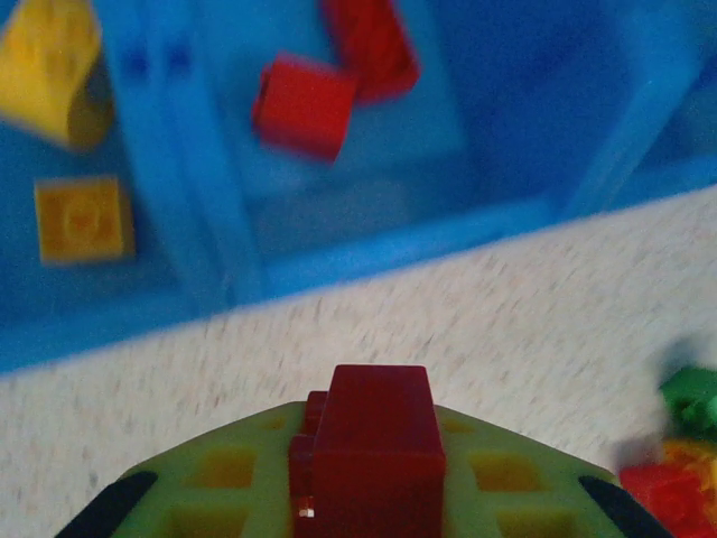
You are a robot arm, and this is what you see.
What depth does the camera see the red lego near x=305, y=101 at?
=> 194 millimetres
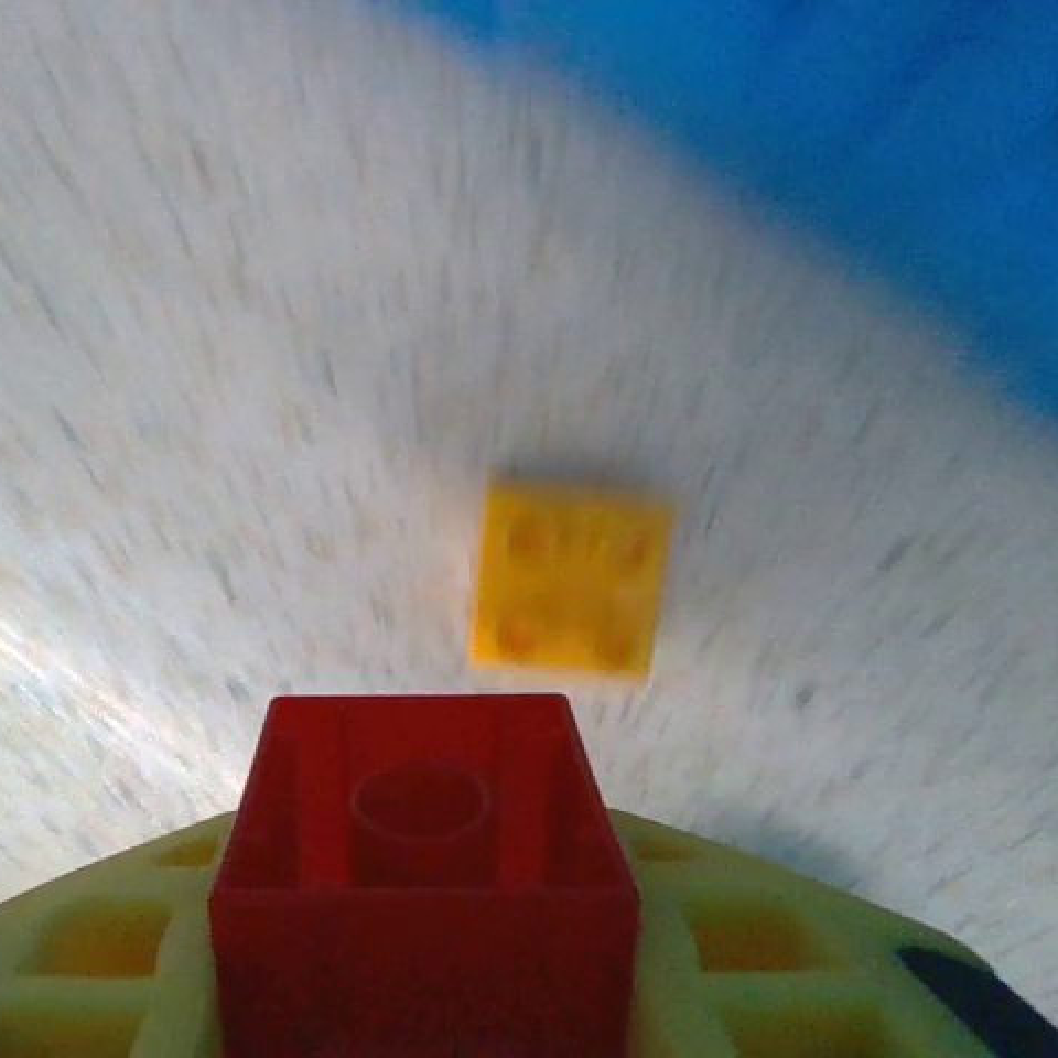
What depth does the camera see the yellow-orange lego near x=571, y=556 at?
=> 144 millimetres
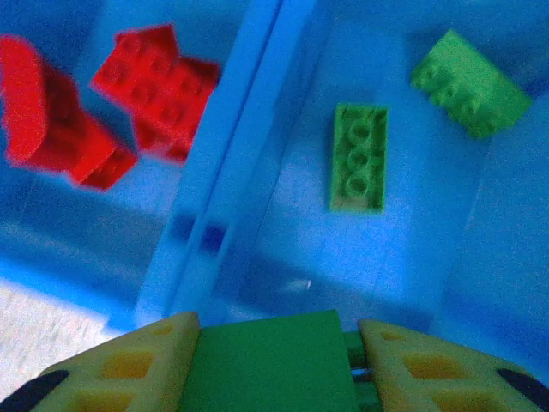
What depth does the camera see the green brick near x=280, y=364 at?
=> 68 millimetres
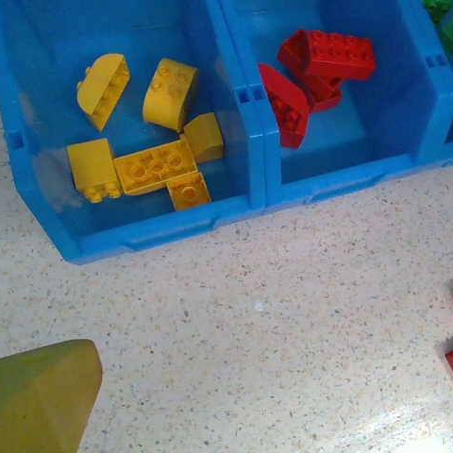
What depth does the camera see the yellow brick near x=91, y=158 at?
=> 296 millimetres
